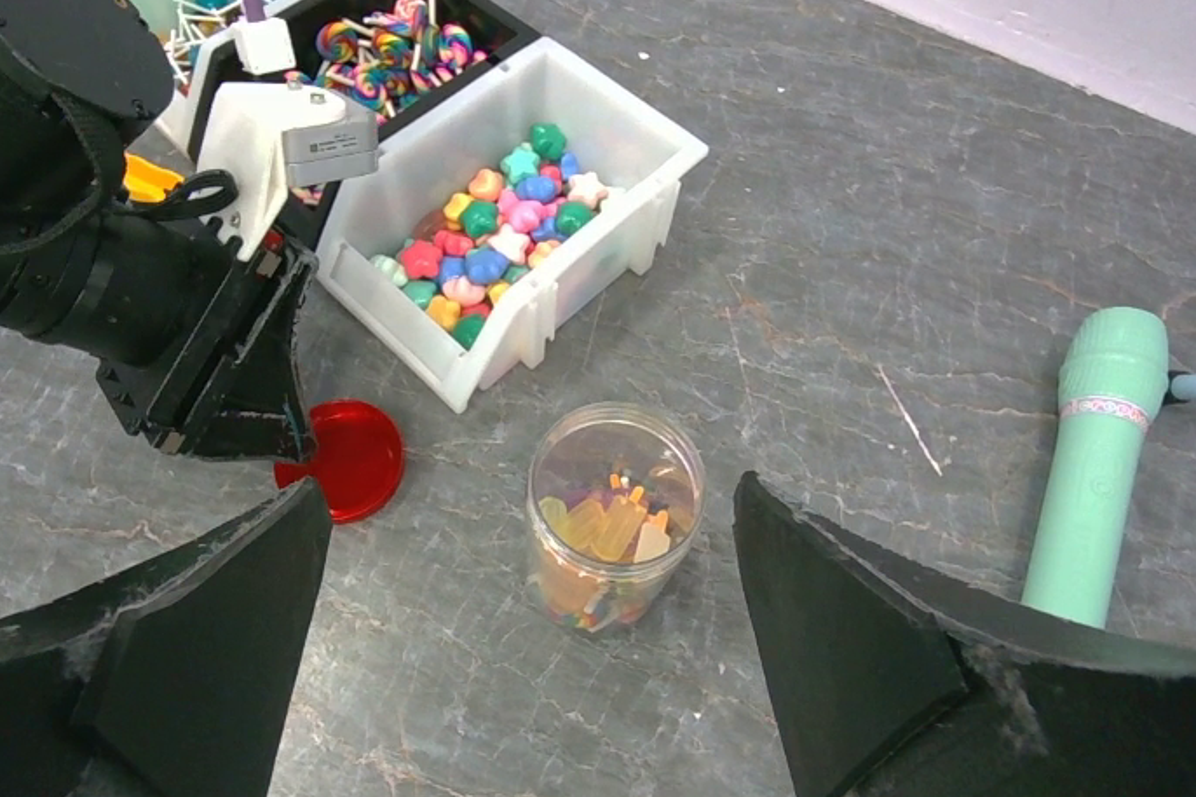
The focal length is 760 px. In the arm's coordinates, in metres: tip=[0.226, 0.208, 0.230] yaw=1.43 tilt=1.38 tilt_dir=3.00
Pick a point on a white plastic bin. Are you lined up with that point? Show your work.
White plastic bin: at (630, 145)
Where the gripper would land if it went straight down: (530, 673)
Error right in the picture: about 0.055 m
Error up in the picture: about 0.267 m
Picture right, in the arm's axes = (cos(yaw), sin(yaw)) = (cos(1.43), sin(1.43)) = (0.140, 0.990)
Picture up, in the arm's axes = (-sin(yaw), cos(yaw)) = (-0.990, 0.140)
Move = error right * picture right + error up * picture up = 0.055 * (0.140, 0.990) + 0.267 * (-0.990, 0.140) = (-0.257, 0.092) m
Goal = tip + move = (0.226, 0.208) + (-0.257, 0.092) = (-0.031, 0.300) m
Length of the move = sqrt((-0.257)^2 + 0.092^2) = 0.273 m
Lined up (within 0.02 m)? 0.273 >= 0.02, so no
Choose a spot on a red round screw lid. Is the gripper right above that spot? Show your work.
Red round screw lid: at (358, 461)
Where the gripper would land if it went straight down: (530, 673)
Error right in the picture: about -0.088 m
Error up in the picture: about 0.102 m
Picture right, in the arm's axes = (cos(yaw), sin(yaw)) = (cos(1.43), sin(1.43)) = (0.140, 0.990)
Picture up, in the arm's axes = (-sin(yaw), cos(yaw)) = (-0.990, 0.140)
Move = error right * picture right + error up * picture up = -0.088 * (0.140, 0.990) + 0.102 * (-0.990, 0.140) = (-0.113, -0.073) m
Goal = tip + move = (0.226, 0.208) + (-0.113, -0.073) = (0.113, 0.135) m
Length of the move = sqrt((-0.113)^2 + (-0.073)^2) = 0.135 m
Lined up (within 0.02 m)? 0.135 >= 0.02, so no
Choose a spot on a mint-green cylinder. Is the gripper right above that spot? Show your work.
Mint-green cylinder: at (1113, 374)
Where the gripper would land if it went straight down: (530, 673)
Error right in the picture: about 0.290 m
Error up in the picture: about 0.134 m
Picture right, in the arm's axes = (cos(yaw), sin(yaw)) = (cos(1.43), sin(1.43)) = (0.140, 0.990)
Picture up, in the arm's axes = (-sin(yaw), cos(yaw)) = (-0.990, 0.140)
Move = error right * picture right + error up * picture up = 0.290 * (0.140, 0.990) + 0.134 * (-0.990, 0.140) = (-0.092, 0.306) m
Goal = tip + move = (0.226, 0.208) + (-0.092, 0.306) = (0.134, 0.514) m
Length of the move = sqrt((-0.092)^2 + 0.306^2) = 0.320 m
Lined up (within 0.02 m)? 0.320 >= 0.02, so no
